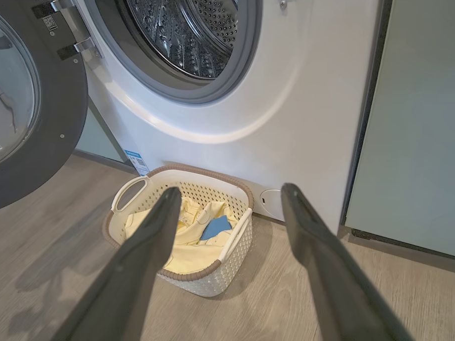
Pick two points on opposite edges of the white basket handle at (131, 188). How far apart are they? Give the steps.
Real size: about 10.5 cm
Edges: (111, 210), (145, 175)
Apparent size = sqrt((145 - 111)^2 + (210 - 175)^2) = 49 px
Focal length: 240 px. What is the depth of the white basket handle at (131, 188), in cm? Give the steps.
Distance from the camera = focal length * real size / apparent size = 240 * 10.5 / 49 = 51.4 cm
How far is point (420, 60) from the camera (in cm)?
23.2
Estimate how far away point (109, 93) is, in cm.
53.3
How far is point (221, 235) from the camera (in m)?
0.50
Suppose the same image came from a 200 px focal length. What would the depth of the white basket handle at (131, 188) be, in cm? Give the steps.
Distance from the camera = focal length * real size / apparent size = 200 * 10.5 / 49 = 42.9 cm
